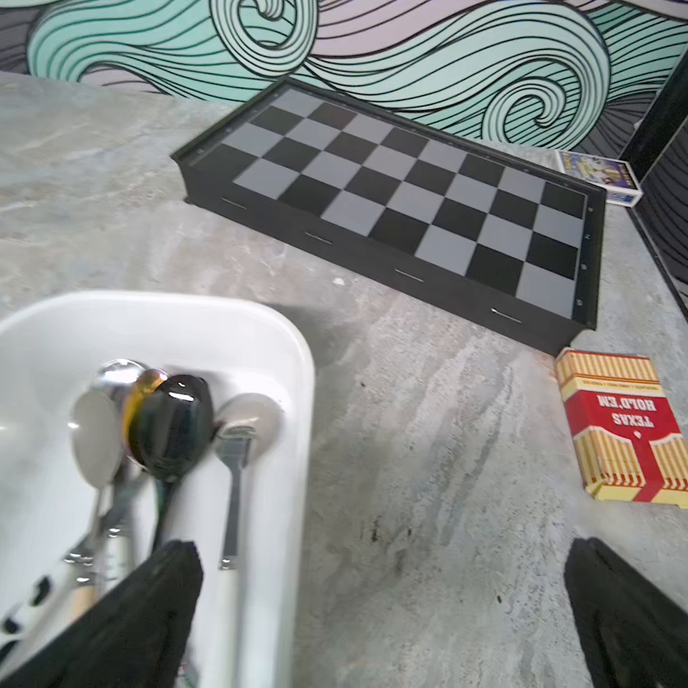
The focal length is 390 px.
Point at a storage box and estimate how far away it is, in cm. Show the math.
Position in the image: (630, 445)
Endpoints: (574, 441), (674, 416)
Span in the image = √((674 − 574)² + (441 − 416)²) = 103 px
Real span ≈ 7.2 cm
Depth = focal length × real span / span in the image = 390 × 7.2 / 103 = 27.3 cm
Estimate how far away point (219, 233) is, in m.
0.334
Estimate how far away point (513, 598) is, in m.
0.208
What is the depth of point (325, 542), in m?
0.213
